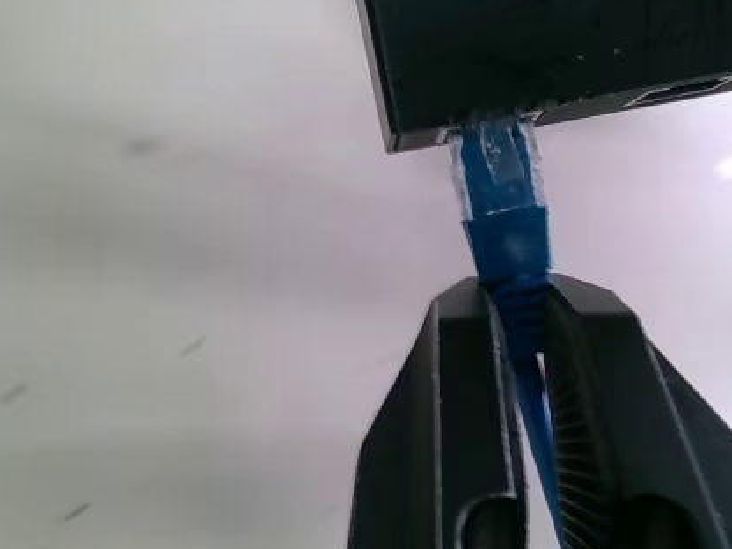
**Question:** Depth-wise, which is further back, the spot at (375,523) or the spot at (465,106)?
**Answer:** the spot at (465,106)

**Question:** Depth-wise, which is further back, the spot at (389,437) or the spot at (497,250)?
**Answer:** the spot at (497,250)

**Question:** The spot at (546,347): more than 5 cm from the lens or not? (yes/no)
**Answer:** yes

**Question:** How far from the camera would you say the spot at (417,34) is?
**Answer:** 8.2 cm

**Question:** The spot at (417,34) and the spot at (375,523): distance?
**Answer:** 5.5 cm

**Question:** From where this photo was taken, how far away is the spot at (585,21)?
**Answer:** 8.3 cm

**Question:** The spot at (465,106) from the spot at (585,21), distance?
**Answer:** 1.8 cm

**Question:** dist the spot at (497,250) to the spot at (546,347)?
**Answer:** 1.4 cm

